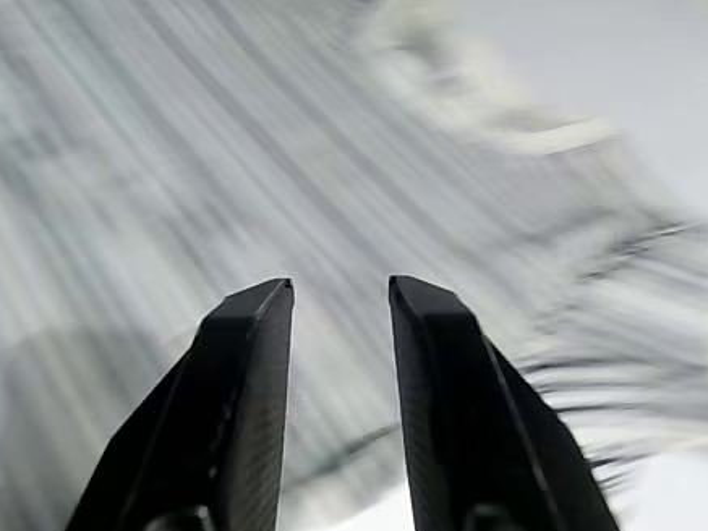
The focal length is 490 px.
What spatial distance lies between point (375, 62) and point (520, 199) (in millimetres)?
116

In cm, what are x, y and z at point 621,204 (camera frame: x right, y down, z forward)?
(14.7, -3.3, 27.2)

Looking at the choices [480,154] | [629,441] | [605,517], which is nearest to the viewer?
[605,517]

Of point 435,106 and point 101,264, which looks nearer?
point 101,264

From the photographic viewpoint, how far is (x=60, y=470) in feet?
0.419

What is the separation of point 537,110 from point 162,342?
0.259 meters

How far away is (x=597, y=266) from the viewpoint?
0.235m

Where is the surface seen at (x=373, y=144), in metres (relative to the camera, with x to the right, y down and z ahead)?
(0.010, -0.060, 0.243)

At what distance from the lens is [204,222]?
7.29 inches

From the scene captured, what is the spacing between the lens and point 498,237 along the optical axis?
0.228m

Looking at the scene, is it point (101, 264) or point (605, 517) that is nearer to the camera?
point (605, 517)

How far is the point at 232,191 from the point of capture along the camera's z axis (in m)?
0.198

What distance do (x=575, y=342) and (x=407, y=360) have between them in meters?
0.148

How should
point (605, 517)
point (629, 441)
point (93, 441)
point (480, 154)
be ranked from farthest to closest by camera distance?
point (480, 154) > point (629, 441) > point (93, 441) > point (605, 517)

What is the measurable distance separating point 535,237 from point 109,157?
189mm

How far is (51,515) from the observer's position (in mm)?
122

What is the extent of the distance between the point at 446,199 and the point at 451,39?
0.149 metres

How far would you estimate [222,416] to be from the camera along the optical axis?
0.063 m

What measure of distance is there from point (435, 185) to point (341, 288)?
8.4 centimetres

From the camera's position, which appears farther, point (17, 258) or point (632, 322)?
point (632, 322)

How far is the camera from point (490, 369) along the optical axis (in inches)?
2.67

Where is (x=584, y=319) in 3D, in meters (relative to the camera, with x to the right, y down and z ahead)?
(0.098, 0.023, 0.211)

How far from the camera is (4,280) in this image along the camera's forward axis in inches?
5.90
